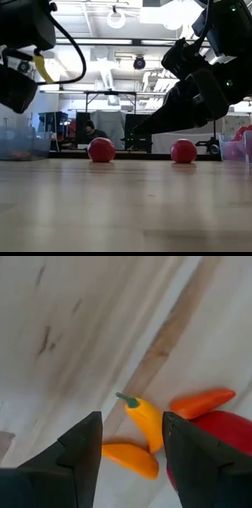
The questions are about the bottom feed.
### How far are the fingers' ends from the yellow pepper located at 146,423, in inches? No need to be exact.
1 inch.

